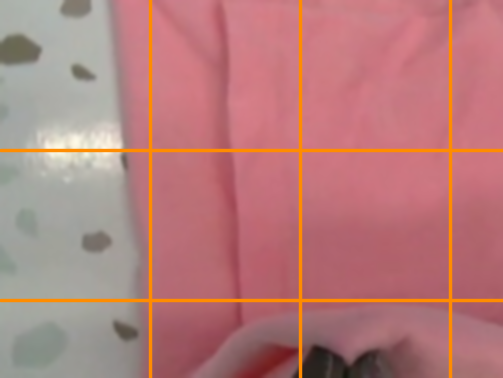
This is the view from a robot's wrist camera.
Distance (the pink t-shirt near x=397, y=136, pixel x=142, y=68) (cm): 10.8
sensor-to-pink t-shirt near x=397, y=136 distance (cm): 32.5
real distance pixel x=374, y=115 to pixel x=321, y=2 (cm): 5.1
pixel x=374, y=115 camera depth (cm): 32.3
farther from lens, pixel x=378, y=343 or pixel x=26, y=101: pixel x=26, y=101
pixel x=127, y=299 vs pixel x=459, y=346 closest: pixel x=459, y=346
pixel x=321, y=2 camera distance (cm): 32.0
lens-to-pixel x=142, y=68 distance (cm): 30.1
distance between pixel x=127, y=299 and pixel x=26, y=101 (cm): 8.0
